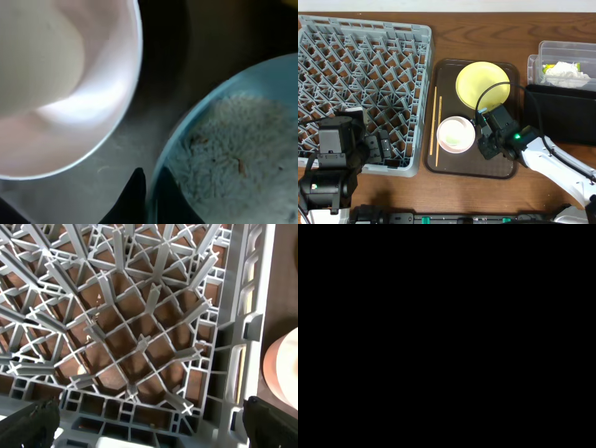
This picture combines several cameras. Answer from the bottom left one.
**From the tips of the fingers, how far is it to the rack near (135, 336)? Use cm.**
18.6 cm

